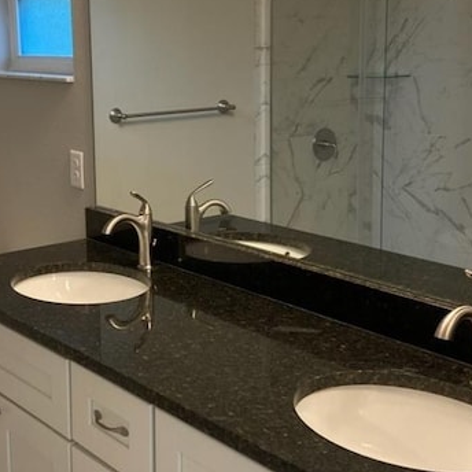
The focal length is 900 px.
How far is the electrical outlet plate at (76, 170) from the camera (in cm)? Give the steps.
Edges: (76, 149), (77, 189)
True size ≈ 12.1 cm
Size in the image = √((77 − 76)² + (189 − 149)²) = 40 px
Distance from the camera = focal length × true size ÷ size in the image = 900 × 12.1 ÷ 40 = 272.2 cm
